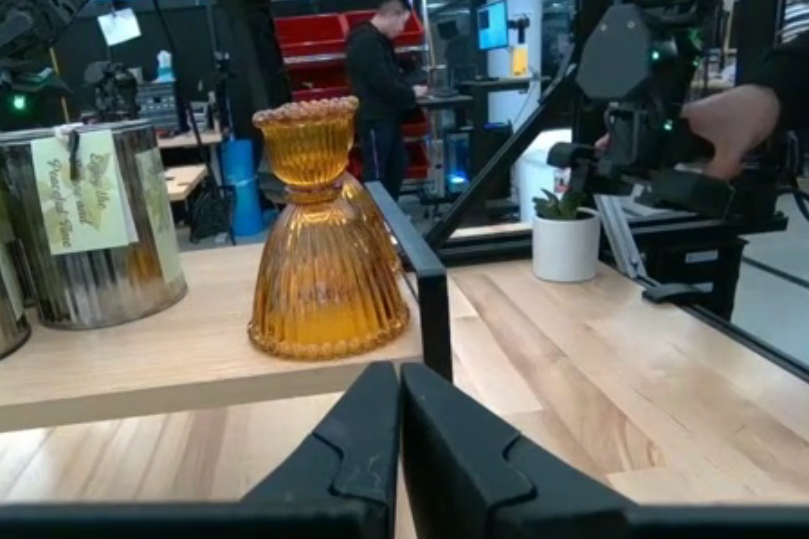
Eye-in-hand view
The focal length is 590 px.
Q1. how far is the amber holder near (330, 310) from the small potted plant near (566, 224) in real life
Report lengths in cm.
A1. 52.1 centimeters

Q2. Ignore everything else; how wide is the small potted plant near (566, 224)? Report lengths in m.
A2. 0.073 meters

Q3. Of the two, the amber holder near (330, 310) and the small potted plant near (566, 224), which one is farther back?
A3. The small potted plant

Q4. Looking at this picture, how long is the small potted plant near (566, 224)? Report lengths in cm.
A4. 10.8 centimeters

